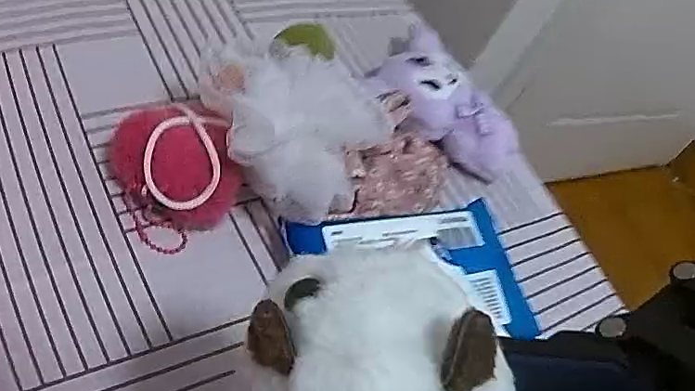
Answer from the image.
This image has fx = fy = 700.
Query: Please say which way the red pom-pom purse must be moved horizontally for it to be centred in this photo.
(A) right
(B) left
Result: A
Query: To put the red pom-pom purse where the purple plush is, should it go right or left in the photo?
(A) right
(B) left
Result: A
